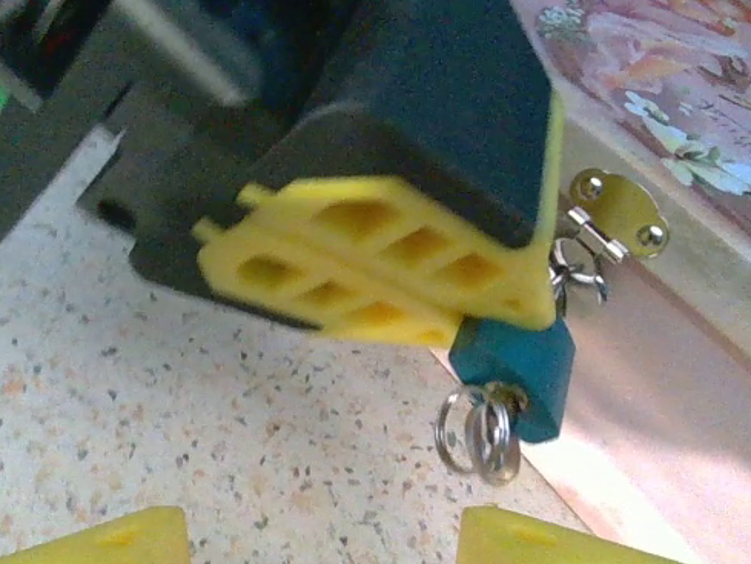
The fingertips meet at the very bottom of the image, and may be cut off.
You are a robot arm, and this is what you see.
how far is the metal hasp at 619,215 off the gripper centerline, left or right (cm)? 6.2 to the right
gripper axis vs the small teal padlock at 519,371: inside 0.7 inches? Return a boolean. False
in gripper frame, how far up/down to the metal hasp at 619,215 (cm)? 3.5 up
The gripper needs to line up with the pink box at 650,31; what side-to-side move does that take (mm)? 97 to the right
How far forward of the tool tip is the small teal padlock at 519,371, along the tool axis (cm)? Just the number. 1.9
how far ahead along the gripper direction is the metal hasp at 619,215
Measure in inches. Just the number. 2.1
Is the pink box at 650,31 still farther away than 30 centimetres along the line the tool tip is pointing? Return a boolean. False
